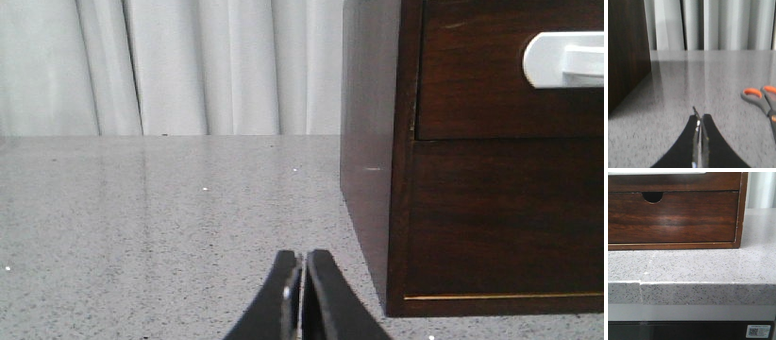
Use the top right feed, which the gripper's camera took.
What's the straight distance from the white curtain at (732, 15) over to the spot at pixel (743, 101)? About 43.5 centimetres.
Compute the depth of the white curtain at (732, 15) in camera coordinates. About 69.0 centimetres.
distance from camera to the spot at pixel (743, 101)? About 35.8 centimetres.
Now determine: the spot at pixel (643, 69) or the spot at pixel (694, 42), which is farther from the camera? The spot at pixel (694, 42).
Range to the spot at pixel (739, 162)? About 7.0 centimetres.
Between the spot at pixel (687, 8) and the spot at pixel (718, 35), what's the distance? About 15.5 centimetres.
depth from camera for the spot at pixel (687, 8) About 68.9 centimetres.
